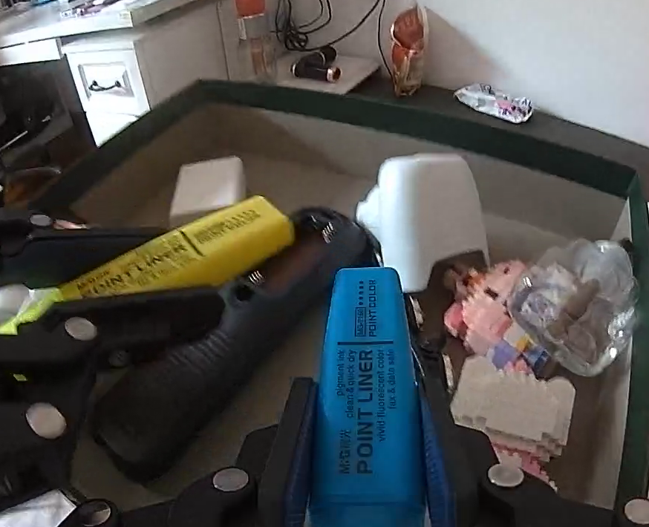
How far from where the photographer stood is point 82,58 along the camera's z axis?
35.43 inches

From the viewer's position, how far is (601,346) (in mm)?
141

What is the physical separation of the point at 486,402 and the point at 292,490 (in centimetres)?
8.5

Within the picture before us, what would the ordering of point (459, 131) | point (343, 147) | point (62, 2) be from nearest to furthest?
point (459, 131), point (343, 147), point (62, 2)

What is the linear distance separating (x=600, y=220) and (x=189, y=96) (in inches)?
10.34

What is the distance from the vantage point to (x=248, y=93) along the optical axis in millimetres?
277

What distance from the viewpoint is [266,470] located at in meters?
0.082

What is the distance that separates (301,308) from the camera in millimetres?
190

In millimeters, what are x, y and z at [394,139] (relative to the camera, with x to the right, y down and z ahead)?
(39, -71, 251)

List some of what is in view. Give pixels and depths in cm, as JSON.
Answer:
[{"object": "blue highlighter", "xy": [368, 402], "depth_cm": 10.6}]

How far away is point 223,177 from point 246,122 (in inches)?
2.39

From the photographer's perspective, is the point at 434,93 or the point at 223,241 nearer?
the point at 223,241

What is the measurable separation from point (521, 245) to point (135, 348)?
19.8 centimetres

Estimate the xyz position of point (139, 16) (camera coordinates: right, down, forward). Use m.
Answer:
(-0.386, -0.504, 0.787)

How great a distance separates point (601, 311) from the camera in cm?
14.7

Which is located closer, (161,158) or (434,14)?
(161,158)

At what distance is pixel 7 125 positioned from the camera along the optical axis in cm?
138.0

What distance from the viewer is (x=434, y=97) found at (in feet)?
3.513
